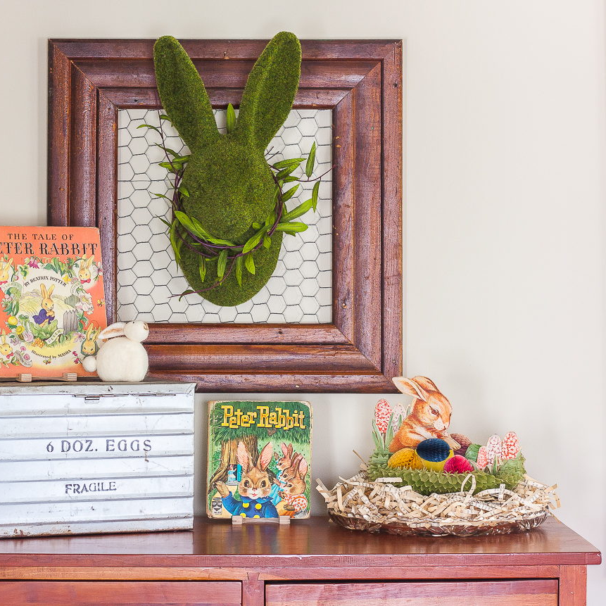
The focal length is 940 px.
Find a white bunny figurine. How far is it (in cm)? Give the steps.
Location: (121, 353)
Opposite edges: (102, 379), (143, 322)
Size in pixels = √((143 - 102)² + (379 - 322)²) = 70 px
Real size ≈ 9.8 cm
Depth = focal length · real size / size in pixels = 940 · 9.8 / 70 = 131.6 cm
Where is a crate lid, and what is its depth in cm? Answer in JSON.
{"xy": [67, 387], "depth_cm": 123.5}
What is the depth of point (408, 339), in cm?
142.1
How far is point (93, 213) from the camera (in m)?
1.404
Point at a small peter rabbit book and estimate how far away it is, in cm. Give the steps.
Location: (37, 298)
Opposite edges: (37, 228), (37, 376)
Size in pixels = 376 - 228 = 148 px
Real size ≈ 21.3 cm
Depth = focal length · real size / size in pixels = 940 · 21.3 / 148 = 135.3 cm
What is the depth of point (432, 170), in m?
1.428
